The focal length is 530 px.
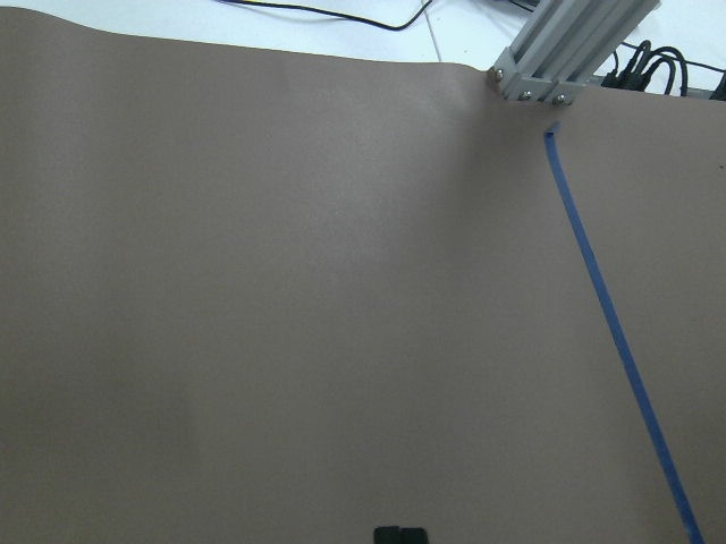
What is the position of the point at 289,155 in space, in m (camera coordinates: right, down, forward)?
(-0.046, -0.074, 0.327)

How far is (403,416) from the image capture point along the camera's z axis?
0.914 feet

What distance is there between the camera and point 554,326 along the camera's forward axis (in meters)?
0.334

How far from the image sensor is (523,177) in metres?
0.382

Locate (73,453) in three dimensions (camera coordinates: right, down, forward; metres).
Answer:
(-0.125, 0.077, 0.226)

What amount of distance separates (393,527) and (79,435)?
0.149m

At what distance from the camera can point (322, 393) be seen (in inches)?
10.64

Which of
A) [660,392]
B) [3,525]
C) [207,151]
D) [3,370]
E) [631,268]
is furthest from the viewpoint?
[631,268]

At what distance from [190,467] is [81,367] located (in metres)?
0.068

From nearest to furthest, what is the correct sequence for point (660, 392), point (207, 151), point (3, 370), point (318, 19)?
point (3, 370), point (207, 151), point (660, 392), point (318, 19)

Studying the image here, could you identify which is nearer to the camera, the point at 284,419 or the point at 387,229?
the point at 284,419

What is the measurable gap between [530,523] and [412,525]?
66mm

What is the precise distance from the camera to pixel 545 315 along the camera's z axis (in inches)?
13.18

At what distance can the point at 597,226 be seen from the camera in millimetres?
383

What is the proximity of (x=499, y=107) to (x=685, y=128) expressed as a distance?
0.199 meters

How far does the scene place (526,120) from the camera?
40.7 centimetres

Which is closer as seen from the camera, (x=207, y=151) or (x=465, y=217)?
(x=207, y=151)

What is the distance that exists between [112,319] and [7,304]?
0.046 m

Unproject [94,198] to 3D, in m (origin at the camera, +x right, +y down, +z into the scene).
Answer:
(-0.141, -0.040, 0.277)

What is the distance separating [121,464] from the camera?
0.230 meters

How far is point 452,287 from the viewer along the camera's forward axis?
0.322m

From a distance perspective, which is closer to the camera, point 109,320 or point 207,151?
point 109,320

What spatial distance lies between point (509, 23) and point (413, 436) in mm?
550
